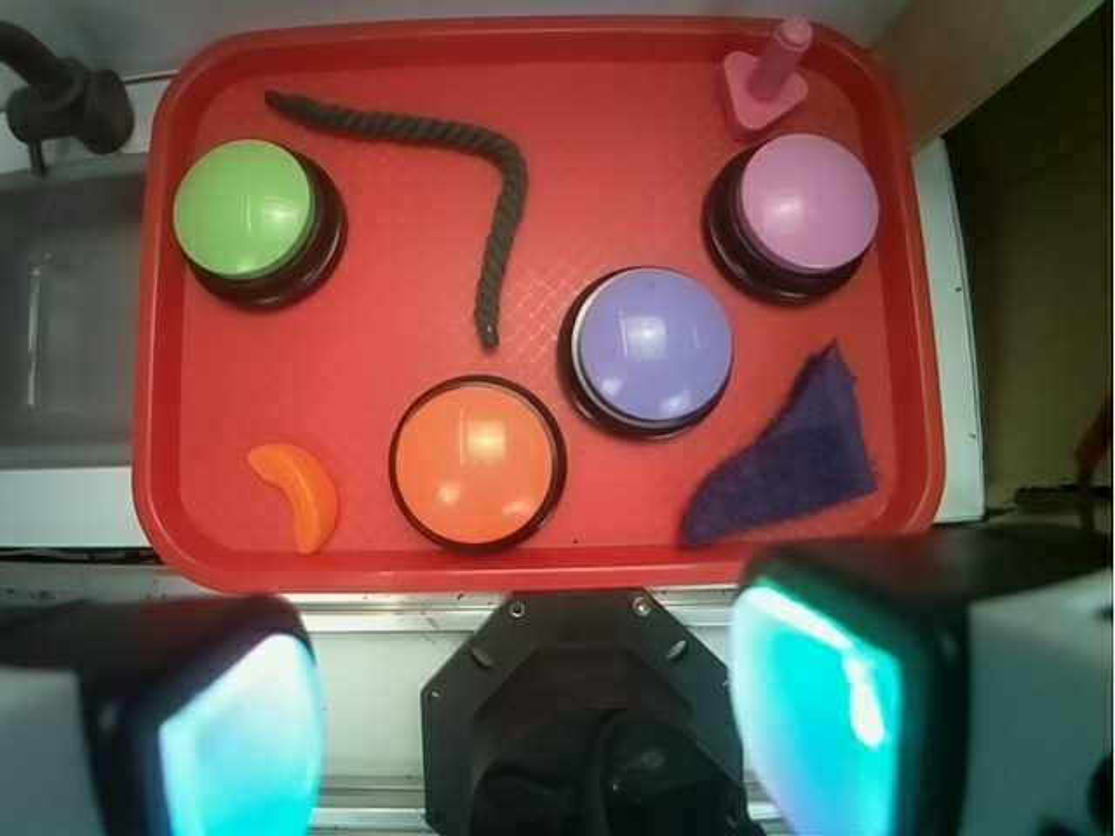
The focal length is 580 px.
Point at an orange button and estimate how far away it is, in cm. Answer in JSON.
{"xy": [476, 460], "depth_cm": 25.2}
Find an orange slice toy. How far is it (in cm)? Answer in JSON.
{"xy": [297, 492], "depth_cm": 27.3}
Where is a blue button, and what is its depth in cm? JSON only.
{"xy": [650, 347], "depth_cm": 25.6}
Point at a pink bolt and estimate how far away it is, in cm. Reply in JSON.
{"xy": [774, 72], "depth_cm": 26.3}
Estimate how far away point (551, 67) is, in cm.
31.1
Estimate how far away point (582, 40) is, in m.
0.302
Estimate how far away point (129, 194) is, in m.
0.315
